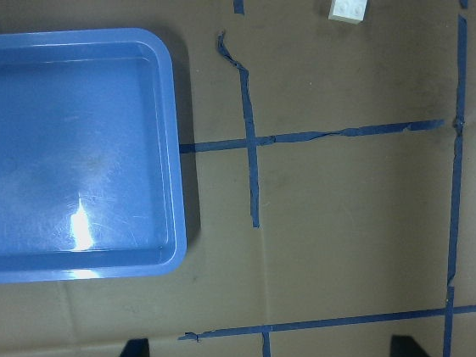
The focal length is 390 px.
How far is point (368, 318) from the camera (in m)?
0.502
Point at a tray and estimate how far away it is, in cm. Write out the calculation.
Position in the image: (73, 184)
Opposite edges: (64, 31), (76, 278)
Apparent size = sqrt((76 - 64)^2 + (278 - 31)^2) = 247 px
Actual size: about 26.3 cm
Depth = focal length * actual size / apparent size = 390 * 26.3 / 247 = 41.5 cm
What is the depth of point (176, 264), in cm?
44.4
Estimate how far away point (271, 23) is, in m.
0.414
